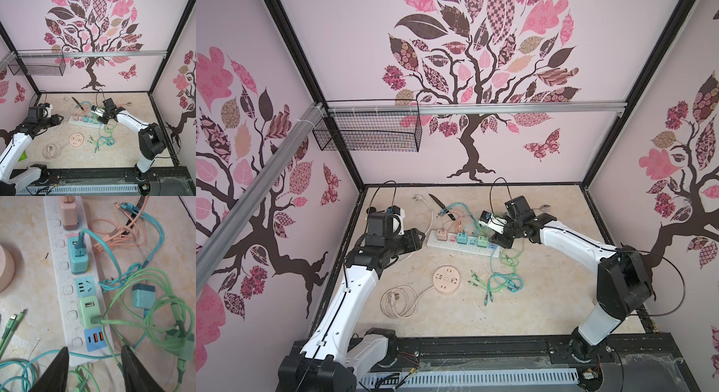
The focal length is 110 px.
Q1. Tell me the horizontal and vertical moves to align the end effector with the white power strip at pixel (59, 291). In mm, please.
A1. 64 mm left, then 2 mm up

Q2. how far ahead of the gripper tips is the loose teal plug at pixel (142, 296) along its axis
In mm, please.
A2. 129 mm

Q3. If you want to line up with the loose teal plug at pixel (142, 296), is it a left or a right move?
A3. Right

Q4. Distance from the jaw tips to the white power strip at pixel (59, 291) along the approach axis? In mm, please.
A4. 107 mm

